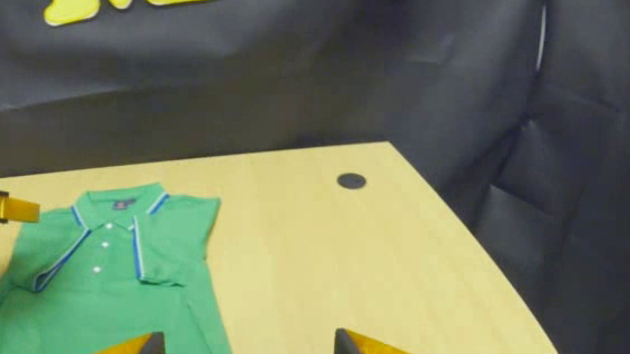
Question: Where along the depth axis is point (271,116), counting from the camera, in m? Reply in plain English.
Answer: Seen from the camera, point (271,116) lies at a depth of 0.705 m.

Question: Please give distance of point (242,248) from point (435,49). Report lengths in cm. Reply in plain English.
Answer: The vector from point (242,248) to point (435,49) has a length of 59.5 cm.

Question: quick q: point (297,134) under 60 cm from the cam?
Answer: no

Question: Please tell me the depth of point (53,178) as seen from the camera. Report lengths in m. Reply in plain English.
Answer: Point (53,178) sits 0.618 m from the camera.

